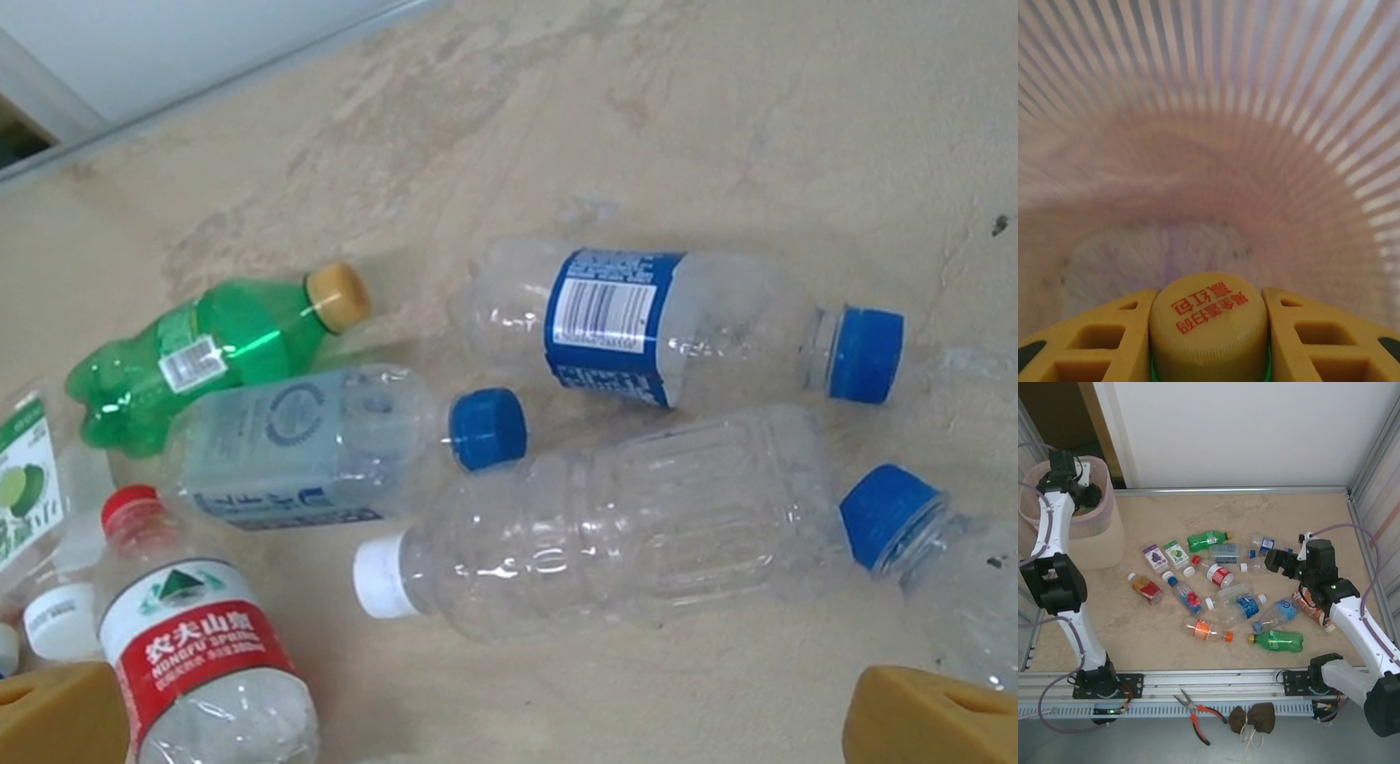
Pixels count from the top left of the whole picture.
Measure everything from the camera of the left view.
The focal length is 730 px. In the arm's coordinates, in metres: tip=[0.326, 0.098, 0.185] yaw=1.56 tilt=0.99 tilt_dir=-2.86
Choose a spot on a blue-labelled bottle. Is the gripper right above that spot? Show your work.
Blue-labelled bottle: pixel (685, 332)
Spot straight below the gripper: (701, 756)
Gap right in the image ≈ 0.019 m, after correcting for the viewing angle (in raw pixels, the point is left of the landing spot)
Gap up in the image ≈ 0.126 m
Image right, in the arm's axes = (cos(yaw), sin(yaw)) = (cos(1.56), sin(1.56)) = (0.011, 1.000)
Image up, in the arm's axes = (-sin(yaw), cos(yaw)) = (-1.000, 0.011)
Move = gap right * image right + gap up * image up = 0.019 * (0.011, 1.000) + 0.126 * (-1.000, 0.011) = (-0.126, 0.020) m
New position = tip + move = (0.326, 0.098) + (-0.126, 0.020) = (0.200, 0.118) m
Distance to move = sqrt((-0.126)^2 + 0.020^2) = 0.128 m
Lined up (within 0.02 m)? 0.128 >= 0.02, so no
